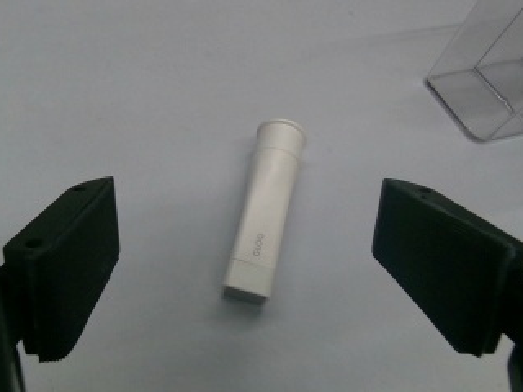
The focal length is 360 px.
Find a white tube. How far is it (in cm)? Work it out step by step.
Location: (265, 211)
Edge pixels: (243, 205), (286, 214)
Size in the image = sqrt((286 - 243)^2 + (214 - 205)^2) = 44 px
True size: about 2.0 cm
Depth = focal length * true size / size in the image = 360 * 2.0 / 44 = 16.4 cm
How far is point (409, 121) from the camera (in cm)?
21.7
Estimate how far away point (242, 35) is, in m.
0.249
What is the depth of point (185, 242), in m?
0.168
